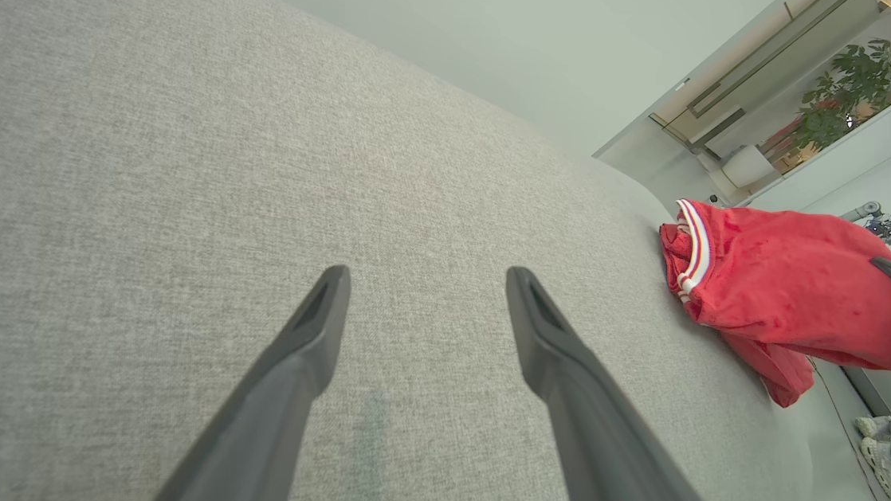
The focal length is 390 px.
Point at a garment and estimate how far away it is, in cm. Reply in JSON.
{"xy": [790, 286], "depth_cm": 35.7}
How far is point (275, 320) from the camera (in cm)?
14.2
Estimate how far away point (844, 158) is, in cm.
242.6
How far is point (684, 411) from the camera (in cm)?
28.4
